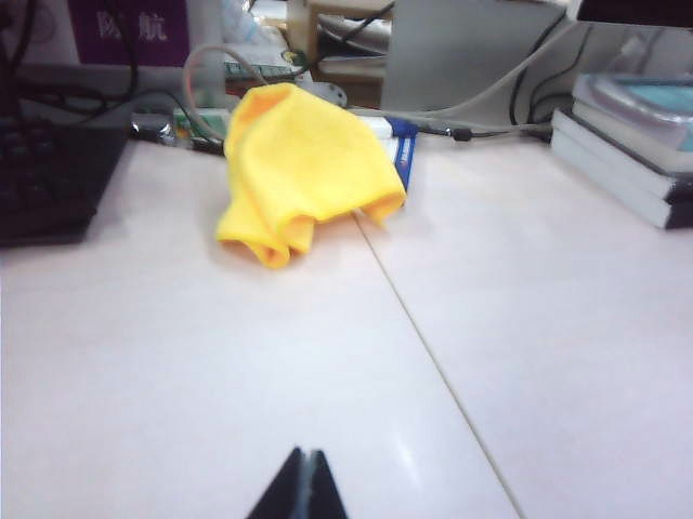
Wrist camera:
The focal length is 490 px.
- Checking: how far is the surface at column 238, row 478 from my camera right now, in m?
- It's 0.257 metres away.
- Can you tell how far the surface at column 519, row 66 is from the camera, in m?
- About 0.654 metres from the camera.
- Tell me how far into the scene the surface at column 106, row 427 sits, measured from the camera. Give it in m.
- The surface at column 106, row 427 sits about 0.271 metres away.
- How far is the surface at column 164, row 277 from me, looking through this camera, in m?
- Its depth is about 0.376 metres.
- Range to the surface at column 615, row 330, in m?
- I'd say 0.388 metres.
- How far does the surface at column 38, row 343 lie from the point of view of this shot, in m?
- Its depth is about 0.312 metres.
